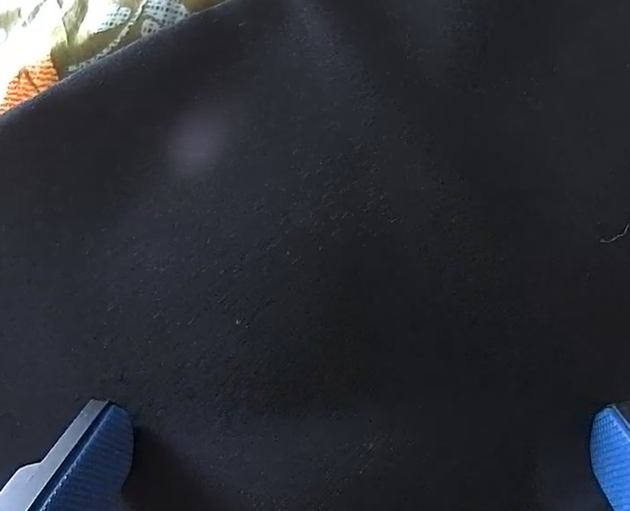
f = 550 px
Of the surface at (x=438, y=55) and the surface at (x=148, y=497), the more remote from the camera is the surface at (x=438, y=55).
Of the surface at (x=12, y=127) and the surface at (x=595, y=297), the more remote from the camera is the surface at (x=12, y=127).
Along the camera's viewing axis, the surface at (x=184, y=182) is 12.4 centimetres out.
